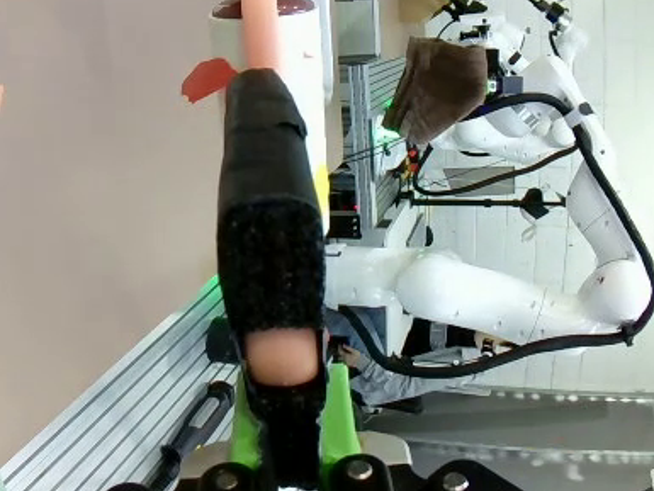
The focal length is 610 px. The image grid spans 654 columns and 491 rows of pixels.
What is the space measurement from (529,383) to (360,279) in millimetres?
3734

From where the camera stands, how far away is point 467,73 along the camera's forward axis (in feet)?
2.623

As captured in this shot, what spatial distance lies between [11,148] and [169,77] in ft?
0.752

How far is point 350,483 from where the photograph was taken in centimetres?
10.6

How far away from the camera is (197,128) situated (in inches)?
25.58

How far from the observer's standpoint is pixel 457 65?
79.7 cm

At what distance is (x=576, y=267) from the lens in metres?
4.100

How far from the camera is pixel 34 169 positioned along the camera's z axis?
16.31 inches

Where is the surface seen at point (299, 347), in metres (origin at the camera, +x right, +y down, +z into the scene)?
(-0.005, 0.019, 0.112)

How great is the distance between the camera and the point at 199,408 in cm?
95.0

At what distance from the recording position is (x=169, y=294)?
613 millimetres

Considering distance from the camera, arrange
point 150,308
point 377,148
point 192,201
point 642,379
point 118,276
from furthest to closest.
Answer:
1. point 642,379
2. point 377,148
3. point 192,201
4. point 150,308
5. point 118,276

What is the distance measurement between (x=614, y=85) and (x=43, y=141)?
153.58 inches

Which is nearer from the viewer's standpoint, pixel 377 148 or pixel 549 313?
pixel 549 313

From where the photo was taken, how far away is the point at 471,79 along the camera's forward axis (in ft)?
2.629

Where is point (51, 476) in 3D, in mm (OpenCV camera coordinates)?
(-313, 266, 621)

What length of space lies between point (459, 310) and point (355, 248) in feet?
0.741

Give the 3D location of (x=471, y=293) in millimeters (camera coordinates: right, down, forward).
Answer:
(243, 79, 1010)

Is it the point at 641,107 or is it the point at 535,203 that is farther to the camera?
the point at 641,107

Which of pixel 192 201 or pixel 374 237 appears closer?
pixel 192 201

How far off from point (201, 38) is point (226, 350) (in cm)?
55.5

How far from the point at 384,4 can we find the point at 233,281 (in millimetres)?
2252

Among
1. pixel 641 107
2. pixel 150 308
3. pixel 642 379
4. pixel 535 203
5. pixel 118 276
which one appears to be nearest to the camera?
pixel 118 276
